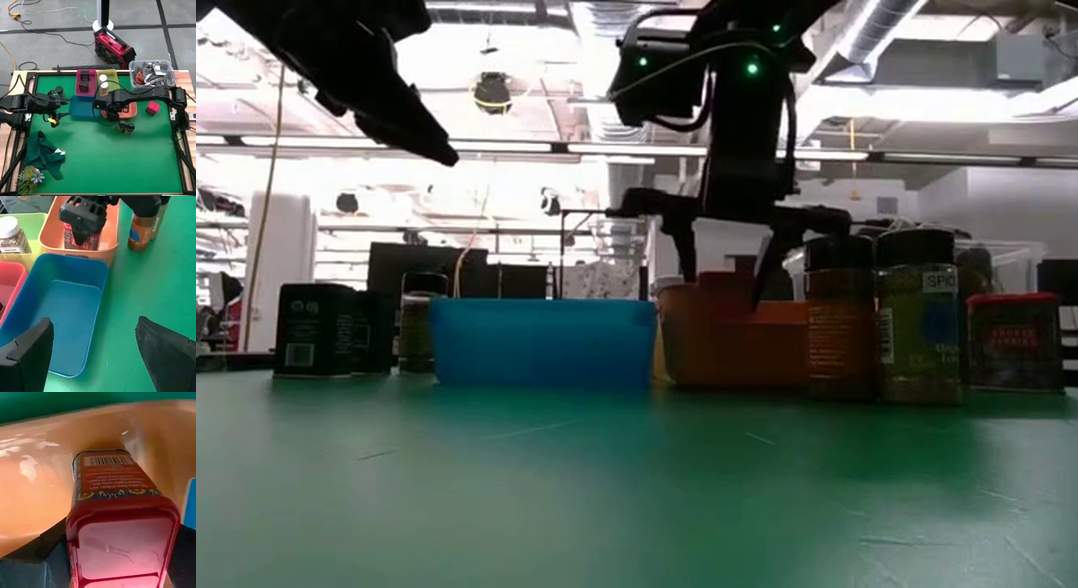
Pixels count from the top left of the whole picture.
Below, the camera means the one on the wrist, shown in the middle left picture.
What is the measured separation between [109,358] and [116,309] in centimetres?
8.8

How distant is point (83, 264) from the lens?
0.32 meters

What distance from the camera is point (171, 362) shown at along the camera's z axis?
7.5 cm

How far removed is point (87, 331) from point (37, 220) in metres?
0.28

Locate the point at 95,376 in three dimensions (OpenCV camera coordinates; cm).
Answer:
(-0.4, 12.6, 26.8)

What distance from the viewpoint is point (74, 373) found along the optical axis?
0.884 ft

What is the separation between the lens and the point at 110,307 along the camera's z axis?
0.33 metres

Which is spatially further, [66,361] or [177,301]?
[177,301]

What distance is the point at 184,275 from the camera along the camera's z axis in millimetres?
367

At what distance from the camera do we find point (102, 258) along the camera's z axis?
31.5cm

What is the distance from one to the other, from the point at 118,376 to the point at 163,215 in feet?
1.08

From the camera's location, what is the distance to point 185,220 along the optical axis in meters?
0.46

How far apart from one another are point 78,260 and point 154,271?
16.1cm

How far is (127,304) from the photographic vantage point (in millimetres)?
333

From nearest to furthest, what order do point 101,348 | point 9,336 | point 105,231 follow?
point 9,336 → point 101,348 → point 105,231

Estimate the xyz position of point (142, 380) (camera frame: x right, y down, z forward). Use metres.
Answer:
(0.065, 0.128, 0.266)

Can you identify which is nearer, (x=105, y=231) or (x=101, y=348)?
(x=101, y=348)

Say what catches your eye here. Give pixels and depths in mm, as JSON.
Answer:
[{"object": "blue tray", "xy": [60, 321], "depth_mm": 314}]
